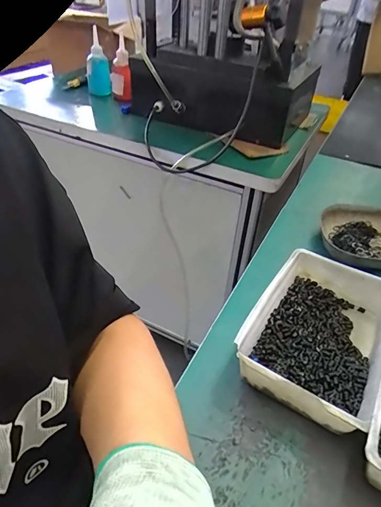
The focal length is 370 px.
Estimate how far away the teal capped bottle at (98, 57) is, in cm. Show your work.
Endpoints: (94, 24), (100, 97)
True span ≈ 19.8 cm
Span in pixels = √((100 − 94)² + (97 − 24)²) = 73 px
Distance = focal length × true span ÷ span in pixels = 370 × 19.8 ÷ 73 = 100.4 cm
